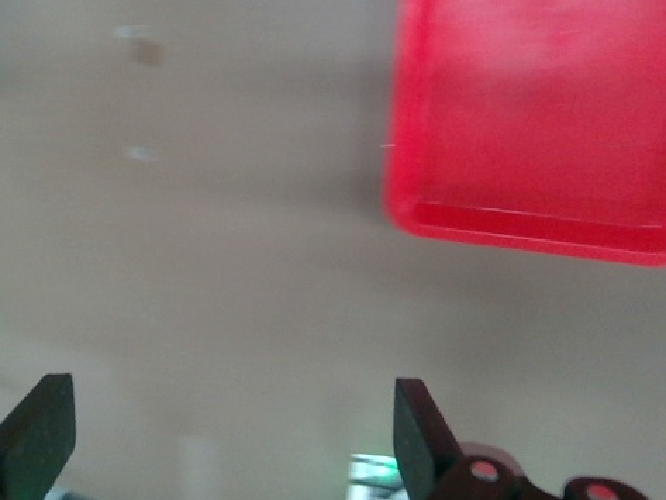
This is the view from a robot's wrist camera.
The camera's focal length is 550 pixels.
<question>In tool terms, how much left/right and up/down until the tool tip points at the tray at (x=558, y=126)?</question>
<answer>Right 25.8 centimetres, up 8.0 centimetres.</answer>
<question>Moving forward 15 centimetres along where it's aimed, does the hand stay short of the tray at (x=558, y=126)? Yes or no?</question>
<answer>Yes.</answer>
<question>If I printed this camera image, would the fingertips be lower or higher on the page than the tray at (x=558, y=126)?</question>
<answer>Lower.</answer>
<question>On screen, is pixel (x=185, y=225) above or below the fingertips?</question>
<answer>Above.</answer>
